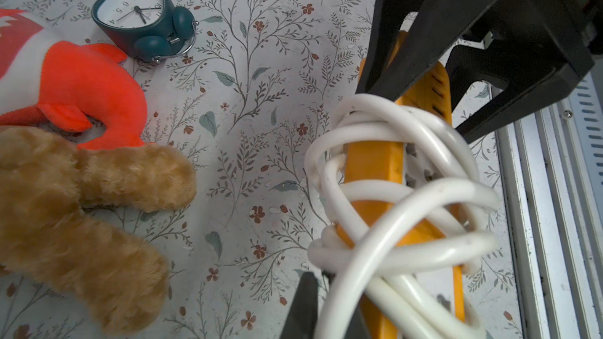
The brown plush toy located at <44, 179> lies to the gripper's left.
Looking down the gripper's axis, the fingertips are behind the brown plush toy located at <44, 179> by 10 centimetres.
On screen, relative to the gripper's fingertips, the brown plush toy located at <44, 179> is higher.
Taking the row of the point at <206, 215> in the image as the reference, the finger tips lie below it.
